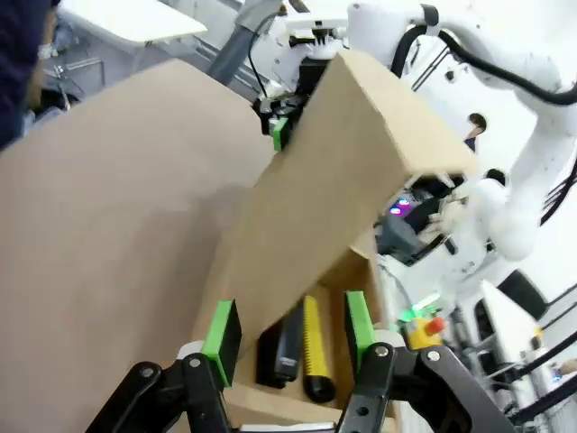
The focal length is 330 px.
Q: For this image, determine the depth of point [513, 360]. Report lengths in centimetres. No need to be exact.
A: ~79 cm.
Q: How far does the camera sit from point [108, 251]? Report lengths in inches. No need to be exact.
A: ~12 in.
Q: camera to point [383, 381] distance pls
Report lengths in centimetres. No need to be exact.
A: ~9 cm.
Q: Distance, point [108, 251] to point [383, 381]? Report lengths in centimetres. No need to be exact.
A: ~30 cm.
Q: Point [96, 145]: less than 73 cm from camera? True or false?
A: True.
